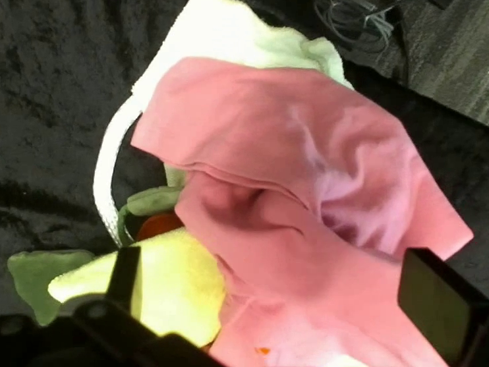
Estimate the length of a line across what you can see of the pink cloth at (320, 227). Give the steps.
True size ≈ 17.2 cm
Edge pixels: (176, 211), (464, 243)
Apparent size = √((464 − 176)² + (243 − 211)²) = 290 px
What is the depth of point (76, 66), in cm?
35.9
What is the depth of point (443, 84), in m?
1.218
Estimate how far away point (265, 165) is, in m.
0.252
